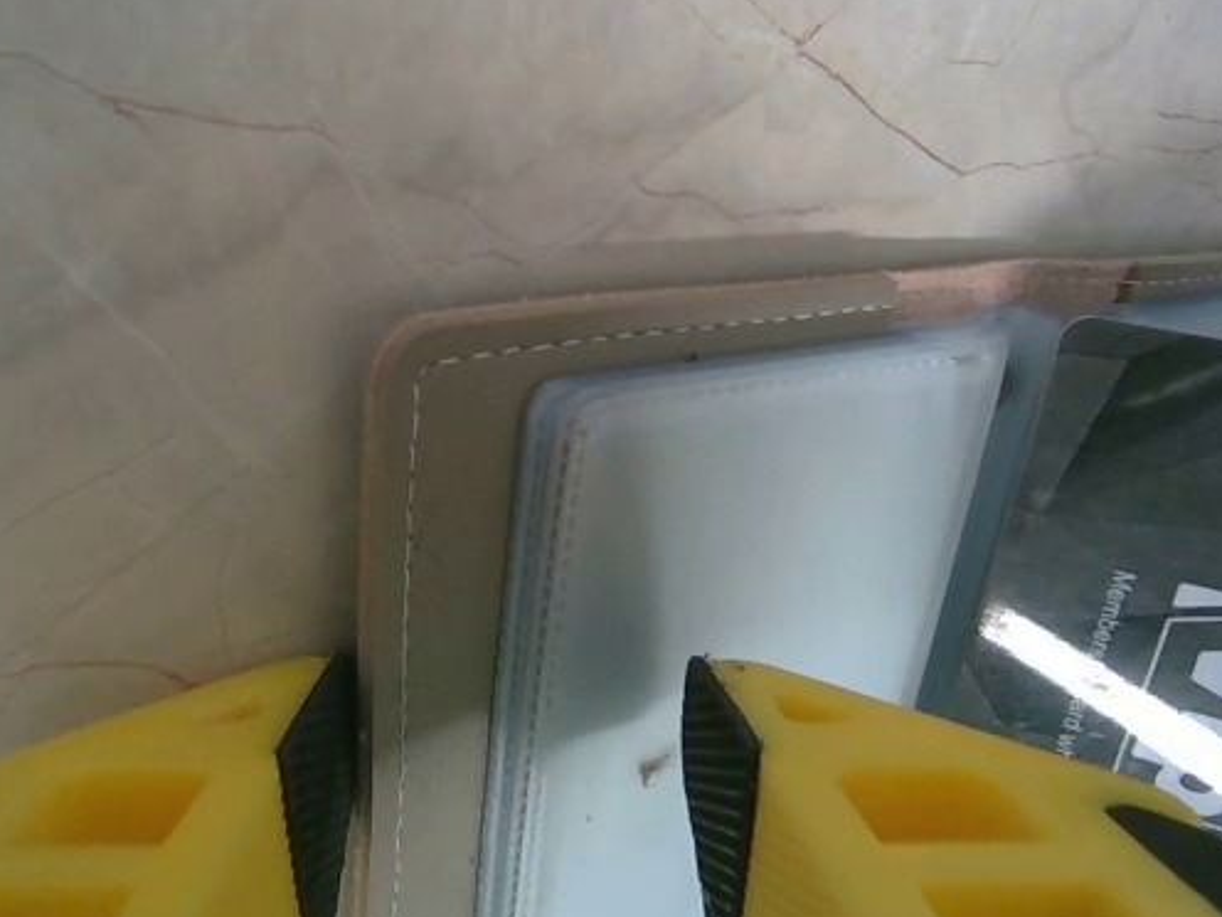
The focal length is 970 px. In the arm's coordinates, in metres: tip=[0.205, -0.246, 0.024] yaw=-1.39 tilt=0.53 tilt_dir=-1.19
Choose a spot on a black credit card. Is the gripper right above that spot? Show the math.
Black credit card: at (1169, 585)
Spot straight below the gripper: (505, 690)
Error right in the picture ≈ 0.076 m
Error up in the picture ≈ -0.001 m
Picture right, in the arm's axes = (cos(yaw), sin(yaw)) = (cos(-1.39), sin(-1.39)) = (0.180, -0.984)
Picture up, in the arm's axes = (-sin(yaw), cos(yaw)) = (0.984, 0.180)
Move = error right · picture right + error up · picture up = 0.076 · (0.180, -0.984) + (-0.001) · (0.984, 0.180) = (0.013, -0.075) m
New position = tip + move = (0.205, -0.246) + (0.013, -0.075) = (0.218, -0.321) m
Length of the move = √(0.013² + (-0.075)²) = 0.076 m
Lined up (within 0.02 m)? 0.076 ≥ 0.02, so no
